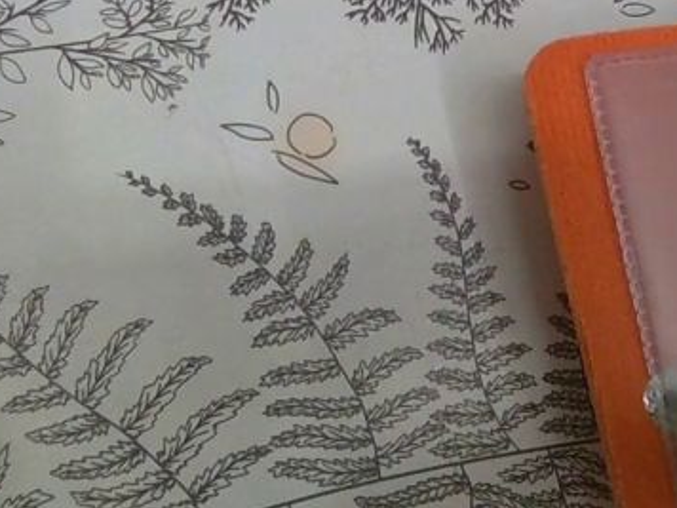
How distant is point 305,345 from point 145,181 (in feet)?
0.11

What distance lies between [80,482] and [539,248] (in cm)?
7.4

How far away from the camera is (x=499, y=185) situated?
0.12 m

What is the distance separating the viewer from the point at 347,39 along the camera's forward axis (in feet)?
0.38

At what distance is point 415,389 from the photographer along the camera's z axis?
11.0cm

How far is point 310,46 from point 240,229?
0.03 metres

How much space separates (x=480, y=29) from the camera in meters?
0.12

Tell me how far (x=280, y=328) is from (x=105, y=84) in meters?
0.04

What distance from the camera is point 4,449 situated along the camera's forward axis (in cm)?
10.0

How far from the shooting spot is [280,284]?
0.11 metres

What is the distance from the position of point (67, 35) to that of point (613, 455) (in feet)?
0.32

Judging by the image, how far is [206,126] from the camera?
0.11 metres

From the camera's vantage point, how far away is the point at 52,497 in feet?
0.33

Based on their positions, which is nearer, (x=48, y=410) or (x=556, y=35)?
(x=48, y=410)

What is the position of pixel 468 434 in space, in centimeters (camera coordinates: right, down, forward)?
(1.9, 2.6, 11.1)

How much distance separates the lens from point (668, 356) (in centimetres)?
10.3

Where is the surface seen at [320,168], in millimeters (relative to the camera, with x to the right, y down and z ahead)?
(-3, -13, 112)

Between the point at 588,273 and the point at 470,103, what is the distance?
33mm

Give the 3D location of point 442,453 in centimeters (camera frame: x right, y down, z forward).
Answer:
(1.5, 2.8, 11.0)
